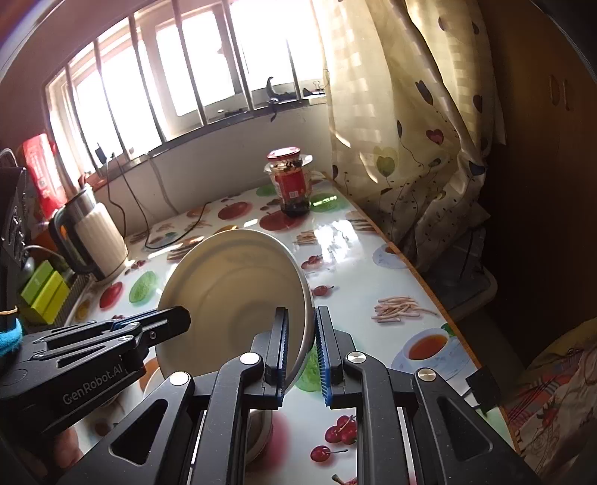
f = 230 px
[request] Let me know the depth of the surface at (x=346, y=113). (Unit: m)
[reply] Approx. 0.471 m
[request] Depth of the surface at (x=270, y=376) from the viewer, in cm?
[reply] Approx. 7.0 cm
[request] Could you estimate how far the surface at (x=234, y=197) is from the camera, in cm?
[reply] Approx. 62.8 cm
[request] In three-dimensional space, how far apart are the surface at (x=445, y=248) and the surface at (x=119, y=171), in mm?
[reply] Approx. 973 mm
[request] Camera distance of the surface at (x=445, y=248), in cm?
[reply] Approx. 49.5 cm
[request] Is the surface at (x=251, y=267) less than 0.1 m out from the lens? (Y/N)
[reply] N
